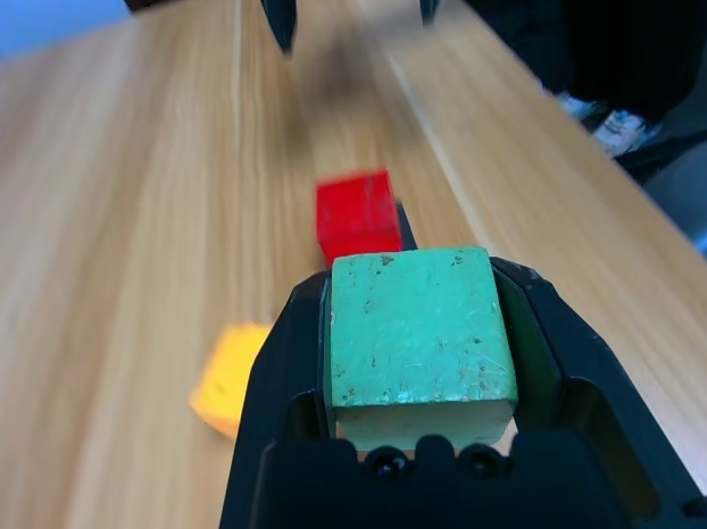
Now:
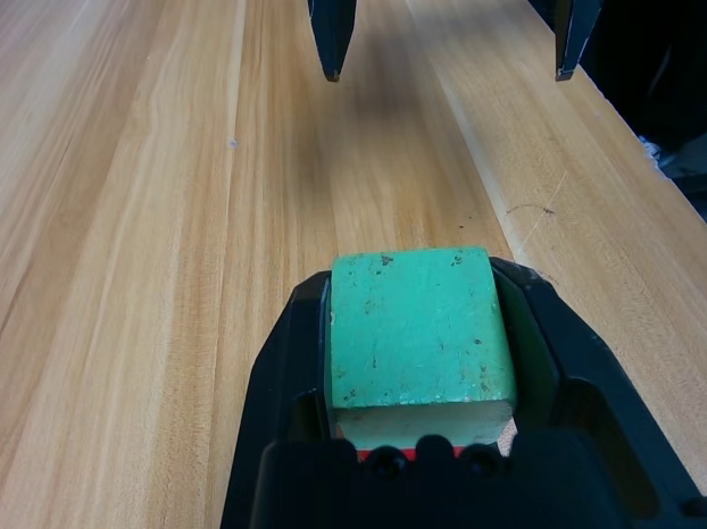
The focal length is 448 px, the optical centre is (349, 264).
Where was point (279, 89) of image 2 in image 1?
[269, 84]
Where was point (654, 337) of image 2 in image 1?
[529, 191]
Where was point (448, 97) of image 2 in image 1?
[394, 69]
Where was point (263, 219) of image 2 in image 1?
[264, 167]
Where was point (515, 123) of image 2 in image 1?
[442, 78]
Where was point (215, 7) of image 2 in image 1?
[217, 36]
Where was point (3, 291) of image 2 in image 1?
[90, 237]
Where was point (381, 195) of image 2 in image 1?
[346, 139]
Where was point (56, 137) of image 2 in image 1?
[110, 142]
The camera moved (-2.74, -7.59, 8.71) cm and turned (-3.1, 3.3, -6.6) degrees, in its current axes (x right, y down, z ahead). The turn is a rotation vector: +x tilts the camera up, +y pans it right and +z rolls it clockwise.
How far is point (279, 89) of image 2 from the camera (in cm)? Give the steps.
In image 1: (269, 84)
Lens distortion: small
Corrected for the turn = (269, 84) rotated by (3.1, -3.3, 6.6) degrees = (263, 43)
Disparity in y = 43 - 89 = -46 px
Pixels from centre = 43 - 264 = -221 px
Depth = (focal length * move down - pixels from centre * move ahead) / disparity = (448 * (-7.59) - (-221) * 8.71) / (-46) = (-3400.32 - (-1924.91)) / (-46) = -1475.41 / (-46) = 32.1 cm
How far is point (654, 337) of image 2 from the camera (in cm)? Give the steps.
In image 1: (529, 191)
Lens distortion: small
Corrected for the turn = (529, 191) rotated by (3.1, -3.3, 6.6) degrees = (510, 187)
Disparity in y = 187 - 337 = -150 px
Pixels from centre = 187 - 264 = -77 px
Depth = (focal length * move down - pixels from centre * move ahead) / disparity = (448 * (-7.59) - (-77) * 8.71) / (-150) = (-3400.32 - (-670.67)) / (-150) = -2729.65 / (-150) = 18.2 cm
